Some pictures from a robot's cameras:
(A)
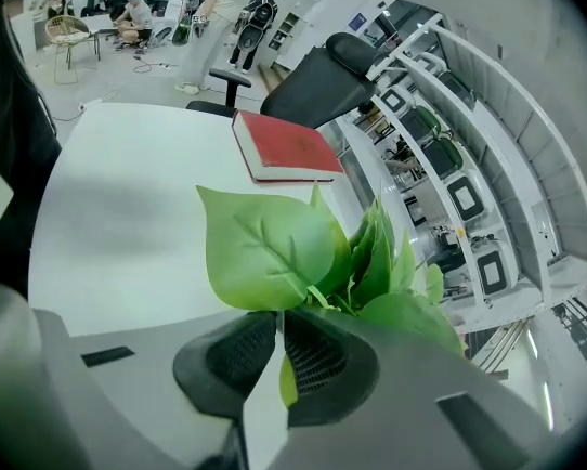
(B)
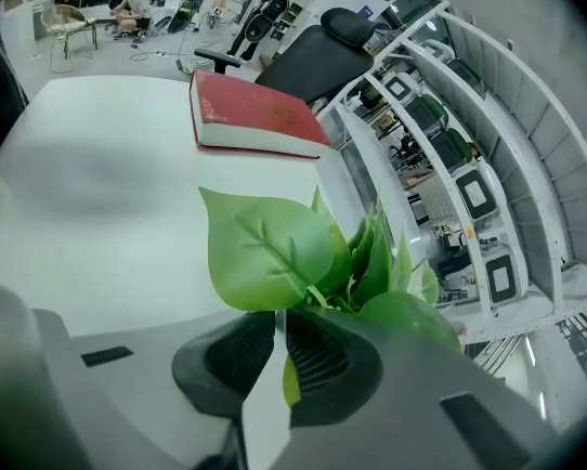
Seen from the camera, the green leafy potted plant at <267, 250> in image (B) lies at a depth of 0.096 metres.
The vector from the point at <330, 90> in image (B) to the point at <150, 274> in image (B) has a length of 0.684 metres.
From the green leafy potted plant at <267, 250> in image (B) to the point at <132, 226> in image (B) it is 0.161 metres.
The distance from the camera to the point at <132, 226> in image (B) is 0.129 metres.
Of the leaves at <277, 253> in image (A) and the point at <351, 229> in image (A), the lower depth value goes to the leaves at <277, 253> in image (A).
